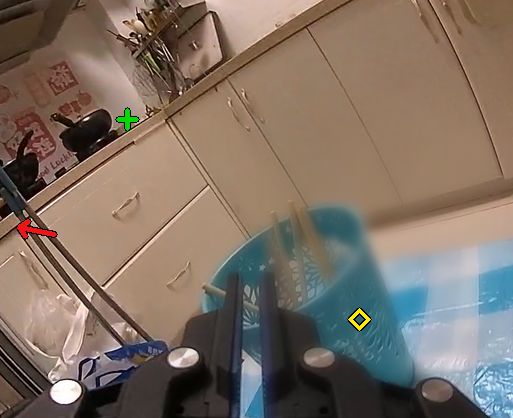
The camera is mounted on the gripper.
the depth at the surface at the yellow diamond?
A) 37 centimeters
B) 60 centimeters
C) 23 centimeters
C) 23 centimeters
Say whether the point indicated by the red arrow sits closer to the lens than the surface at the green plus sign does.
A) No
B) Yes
B) Yes
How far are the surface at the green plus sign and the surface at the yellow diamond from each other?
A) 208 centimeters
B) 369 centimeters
A) 208 centimeters
